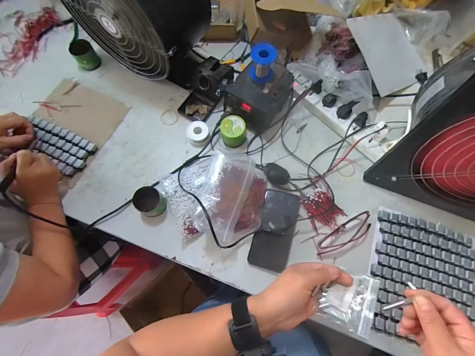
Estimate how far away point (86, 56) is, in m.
0.627
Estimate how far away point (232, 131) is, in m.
0.558
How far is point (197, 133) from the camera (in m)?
0.587
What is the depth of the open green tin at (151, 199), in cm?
52.3
